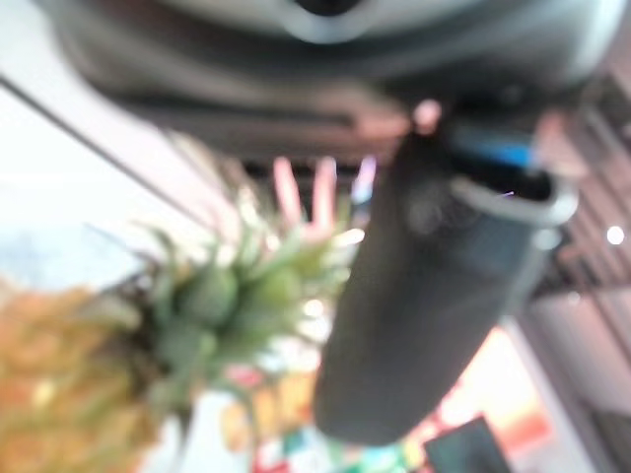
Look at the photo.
closer one (the point at <419, 262>, the point at <181, 407>)	the point at <419, 262>
camera-to-point at <369, 402> distance	79 mm
camera-to-point at <425, 62> distance	46 mm
camera distance difference the point at <47, 335> vs the point at <403, 243>	32 mm
range to the point at <203, 251>	116 mm
